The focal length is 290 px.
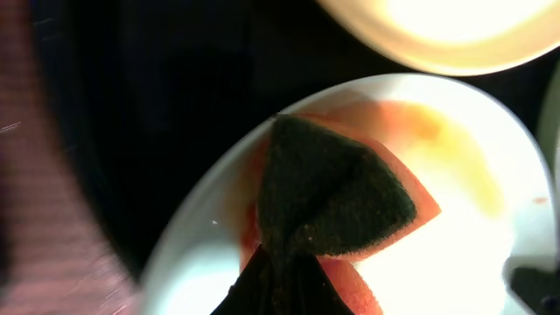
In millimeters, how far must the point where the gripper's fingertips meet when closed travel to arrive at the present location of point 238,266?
24

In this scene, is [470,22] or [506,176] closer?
[470,22]

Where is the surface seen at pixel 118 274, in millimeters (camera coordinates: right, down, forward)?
(-63, 45, 108)

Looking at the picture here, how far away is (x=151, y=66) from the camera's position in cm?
9.1

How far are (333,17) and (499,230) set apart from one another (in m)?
0.133

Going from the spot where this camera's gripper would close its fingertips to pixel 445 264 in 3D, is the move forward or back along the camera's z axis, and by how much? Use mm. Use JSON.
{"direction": "forward", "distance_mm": 46}

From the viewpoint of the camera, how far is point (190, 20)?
0.297ft

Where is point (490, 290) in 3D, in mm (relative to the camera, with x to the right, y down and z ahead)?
(110, 71, 149)

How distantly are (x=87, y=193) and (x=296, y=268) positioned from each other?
7.6cm

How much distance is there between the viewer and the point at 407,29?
10.7 centimetres

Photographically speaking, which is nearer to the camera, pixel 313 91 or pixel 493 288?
pixel 313 91

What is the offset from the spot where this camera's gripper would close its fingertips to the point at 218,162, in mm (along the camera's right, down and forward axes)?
(-23, -32, 9)

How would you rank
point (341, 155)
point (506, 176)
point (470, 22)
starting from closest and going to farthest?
point (341, 155), point (470, 22), point (506, 176)

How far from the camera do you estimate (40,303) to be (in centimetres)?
10.5

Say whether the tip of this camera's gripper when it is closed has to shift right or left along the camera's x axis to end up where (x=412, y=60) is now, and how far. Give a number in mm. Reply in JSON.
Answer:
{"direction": "right", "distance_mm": 50}

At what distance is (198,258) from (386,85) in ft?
0.322

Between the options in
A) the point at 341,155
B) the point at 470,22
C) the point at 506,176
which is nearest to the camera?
the point at 341,155

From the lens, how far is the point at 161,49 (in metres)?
0.090

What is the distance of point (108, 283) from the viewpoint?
10.9cm

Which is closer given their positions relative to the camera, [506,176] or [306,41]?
[306,41]

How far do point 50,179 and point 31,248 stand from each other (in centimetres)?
2.7

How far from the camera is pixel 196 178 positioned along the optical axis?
0.344 ft

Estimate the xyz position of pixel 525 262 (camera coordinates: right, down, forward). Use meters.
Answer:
(0.123, 0.053, 0.142)

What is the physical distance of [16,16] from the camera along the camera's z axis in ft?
0.262

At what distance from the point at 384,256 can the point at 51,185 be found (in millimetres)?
135

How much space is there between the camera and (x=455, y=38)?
11.2 centimetres
